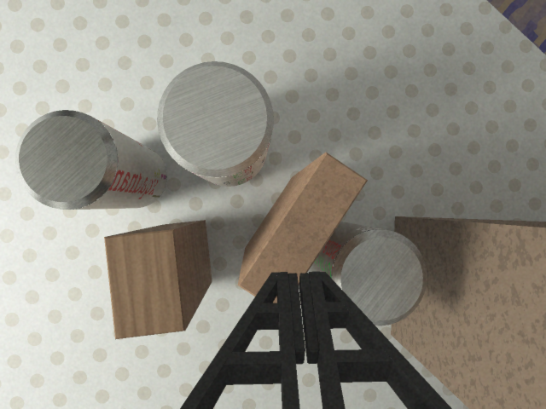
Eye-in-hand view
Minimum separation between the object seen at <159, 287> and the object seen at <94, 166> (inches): 0.8
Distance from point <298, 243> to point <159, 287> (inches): 3.1
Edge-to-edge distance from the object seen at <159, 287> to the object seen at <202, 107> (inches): 1.2
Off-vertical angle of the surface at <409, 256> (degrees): 90
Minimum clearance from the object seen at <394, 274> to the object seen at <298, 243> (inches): 0.6
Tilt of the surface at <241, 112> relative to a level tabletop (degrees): 0
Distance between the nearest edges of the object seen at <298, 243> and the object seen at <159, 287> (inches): 1.2
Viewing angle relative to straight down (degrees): 3
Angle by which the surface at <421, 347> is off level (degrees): 90
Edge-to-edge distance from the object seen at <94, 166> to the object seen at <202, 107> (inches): 0.9
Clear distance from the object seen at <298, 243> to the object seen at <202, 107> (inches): 1.0
